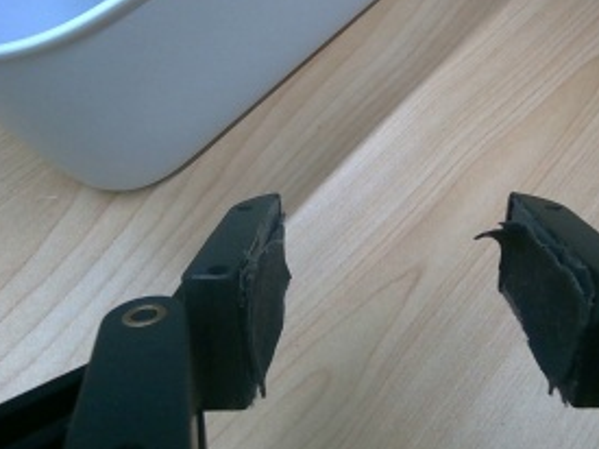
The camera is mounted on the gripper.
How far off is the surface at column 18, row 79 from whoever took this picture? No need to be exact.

Approx. 0.12 metres

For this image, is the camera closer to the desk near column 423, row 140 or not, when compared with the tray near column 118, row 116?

No

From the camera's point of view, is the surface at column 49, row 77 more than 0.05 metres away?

Yes

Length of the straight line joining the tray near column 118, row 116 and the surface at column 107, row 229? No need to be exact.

Approx. 0.05 metres

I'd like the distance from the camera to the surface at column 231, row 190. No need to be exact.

Approx. 0.19 metres

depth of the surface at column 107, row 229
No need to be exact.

Approx. 0.19 metres

